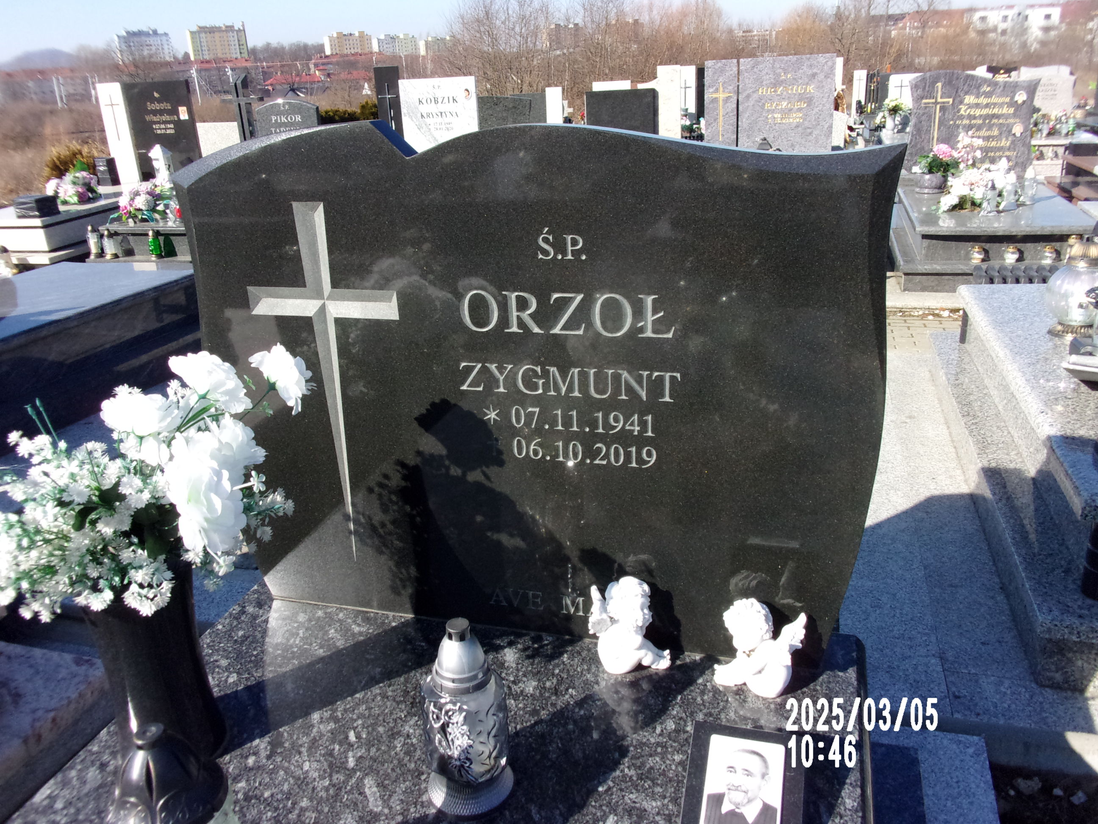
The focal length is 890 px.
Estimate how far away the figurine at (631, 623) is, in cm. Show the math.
Edge pixels: (627, 575), (656, 669)
Physical size ≈ 15.5 cm
Size in the image = √((656 - 627)² + (669 - 575)²) = 98 px
Depth = focal length · physical size / size in the image = 890 · 15.5 / 98 = 140.8 cm
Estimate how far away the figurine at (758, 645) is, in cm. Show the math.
Edge pixels: (752, 597), (728, 685)
Physical size ≈ 13.8 cm
Size in the image = √((752 - 728)² + (685 - 597)²) = 91 px
Depth = focal length · physical size / size in the image = 890 · 13.8 / 91 = 135.0 cm
